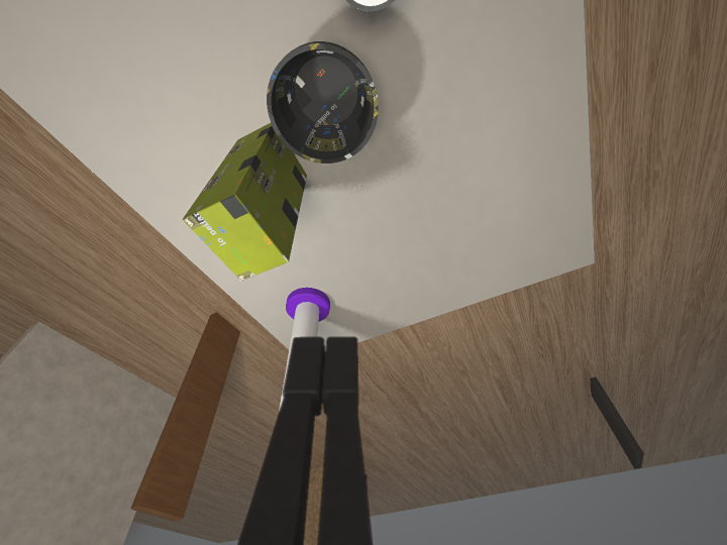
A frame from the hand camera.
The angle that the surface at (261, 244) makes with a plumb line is 90°.
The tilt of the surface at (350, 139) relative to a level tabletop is 81°.
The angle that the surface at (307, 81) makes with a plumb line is 90°.
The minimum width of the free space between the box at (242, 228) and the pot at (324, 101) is 1.9cm.
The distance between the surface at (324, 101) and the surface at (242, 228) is 22.9cm.
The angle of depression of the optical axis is 49°.
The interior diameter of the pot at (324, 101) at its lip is 11.5cm.
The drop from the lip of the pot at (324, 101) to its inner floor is 7.8cm.
